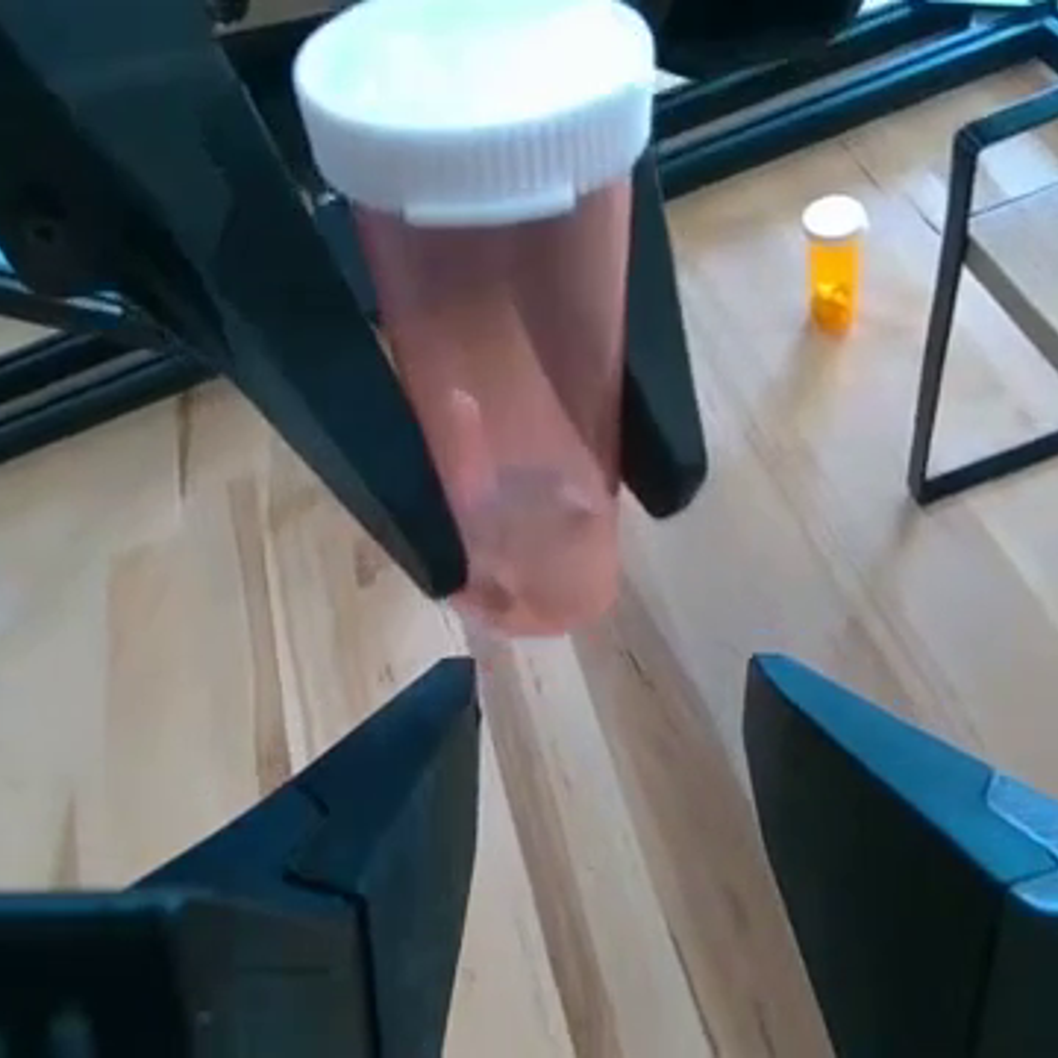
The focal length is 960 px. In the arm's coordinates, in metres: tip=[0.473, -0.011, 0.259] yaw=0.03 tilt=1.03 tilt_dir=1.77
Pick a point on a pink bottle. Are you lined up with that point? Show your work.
Pink bottle: at (474, 98)
Spot straight below the gripper: (778, 1050)
Error right in the picture ≈ -0.003 m
Error up in the picture ≈ 0.034 m
Picture right, in the arm's axes = (cos(yaw), sin(yaw)) = (cos(0.03), sin(0.03)) = (1.000, 0.030)
Picture up, in the arm's axes = (-sin(yaw), cos(yaw)) = (-0.030, 1.000)
Move = error right * picture right + error up * picture up = -0.003 * (1.000, 0.030) + 0.034 * (-0.030, 1.000) = (-0.004, 0.034) m
Goal = tip + move = (0.473, -0.011) + (-0.004, 0.034) = (0.469, 0.023) m
Distance to move = sqrt((-0.004)^2 + 0.034^2) = 0.034 m
Lined up (within 0.02 m)? 0.034 >= 0.02, so no
